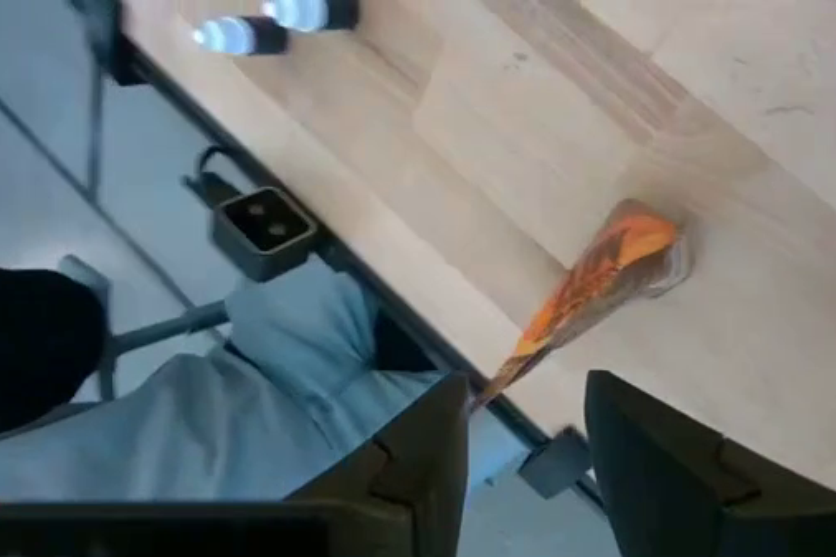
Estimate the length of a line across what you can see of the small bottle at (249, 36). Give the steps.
Real size ≈ 4.7 cm
Opposite edges: (194, 36), (288, 36)
Size in pixels = 288 − 194 = 94 px
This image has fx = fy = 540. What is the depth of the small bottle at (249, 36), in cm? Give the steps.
Distance = focal length × real size / size in pixels = 540 × 4.7 / 94 = 27.0 cm
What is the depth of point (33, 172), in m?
2.22
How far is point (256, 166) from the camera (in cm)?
34.3
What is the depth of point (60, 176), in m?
2.12
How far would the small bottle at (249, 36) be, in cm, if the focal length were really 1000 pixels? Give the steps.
Distance = focal length × real size / size in pixels = 1000 × 4.7 / 94 = 50.0 cm
